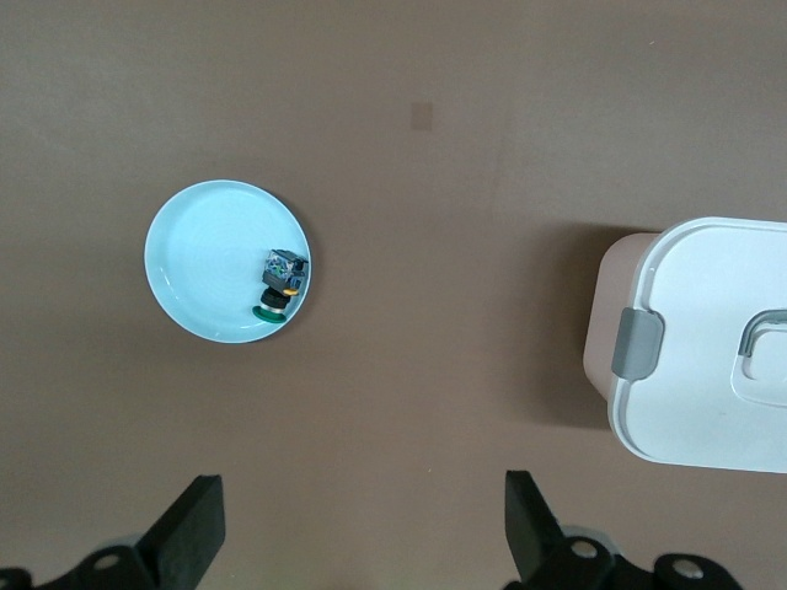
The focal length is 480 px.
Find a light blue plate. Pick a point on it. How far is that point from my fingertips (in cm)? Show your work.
Where the fingertips would meet: at (367, 480), depth ≈ 16.4 cm
Light blue plate: at (212, 236), depth ≈ 54.2 cm
Ahead = object depth - fingertip depth = 54.2 - 16.4 = 37.8 cm
Right of the fingertips ≈ -20.1 cm
Down from the fingertips ≈ -13.5 cm
Distance = √(ahead² + right² + down²) = √(37.8² + (-20.1)² + (-13.5)²) = 44.9 cm
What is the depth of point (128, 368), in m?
0.57
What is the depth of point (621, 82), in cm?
52.1
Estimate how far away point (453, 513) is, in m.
0.63
